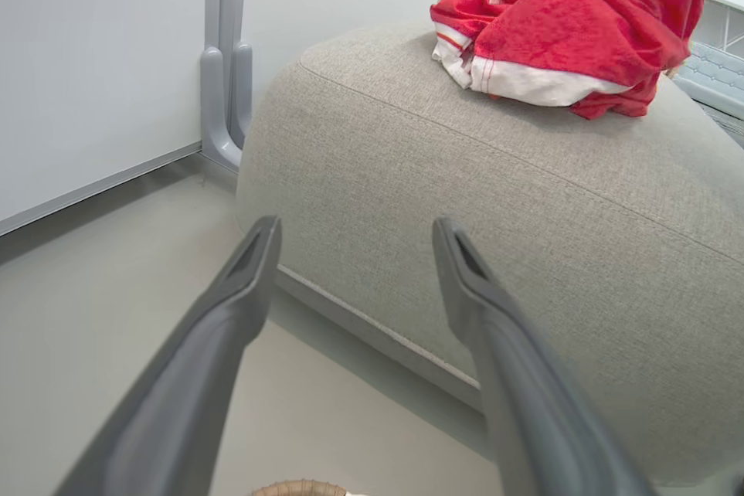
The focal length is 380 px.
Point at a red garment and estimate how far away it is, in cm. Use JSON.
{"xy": [594, 15], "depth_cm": 28.4}
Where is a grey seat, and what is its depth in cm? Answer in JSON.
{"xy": [659, 264], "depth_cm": 26.7}
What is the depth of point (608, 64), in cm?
27.7
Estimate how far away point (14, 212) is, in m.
0.438
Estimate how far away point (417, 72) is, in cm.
34.7
